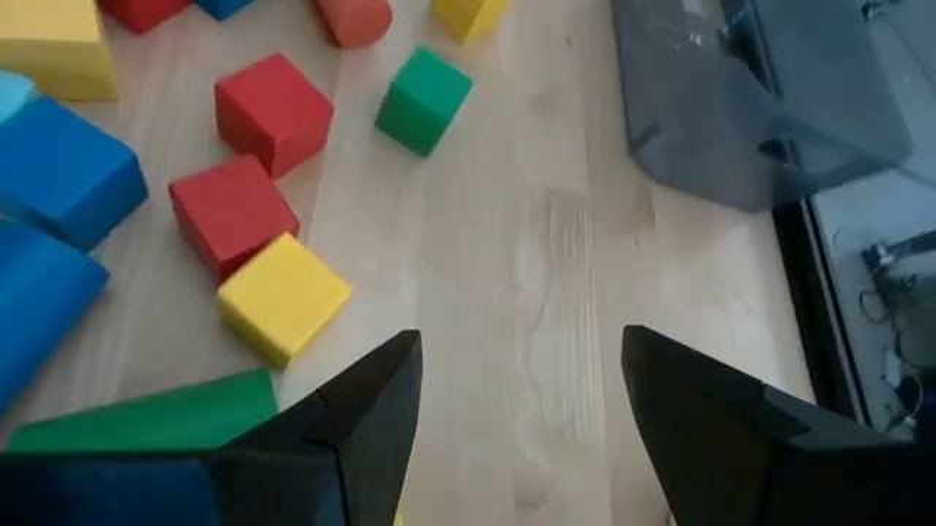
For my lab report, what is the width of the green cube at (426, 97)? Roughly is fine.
3 cm
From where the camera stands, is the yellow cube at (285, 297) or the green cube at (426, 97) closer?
the yellow cube
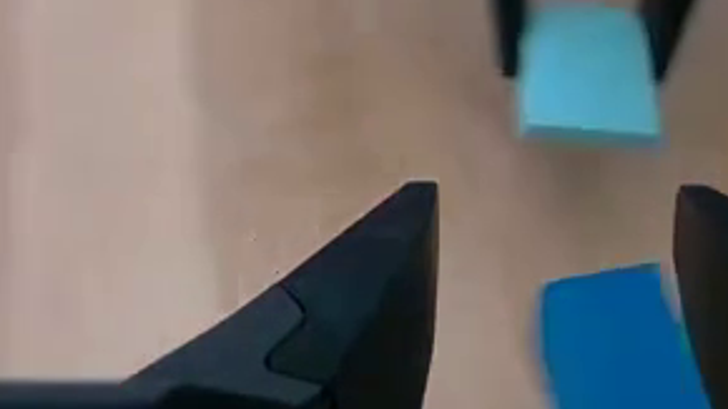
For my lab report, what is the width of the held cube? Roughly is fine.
3 cm
